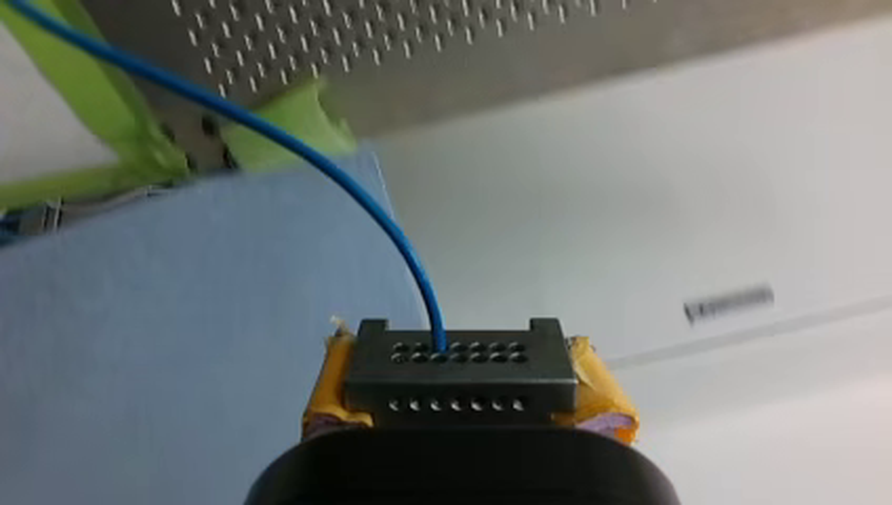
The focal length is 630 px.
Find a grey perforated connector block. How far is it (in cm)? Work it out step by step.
Position in the image: (499, 381)
Edge pixels: (350, 372), (573, 372)
Apparent size = 573 − 350 = 223 px
Actual size ≈ 3.9 cm
Distance = focal length × actual size / apparent size = 630 × 3.9 / 223 = 11.0 cm
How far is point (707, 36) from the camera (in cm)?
44.1
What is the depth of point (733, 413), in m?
1.006
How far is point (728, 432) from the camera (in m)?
1.005
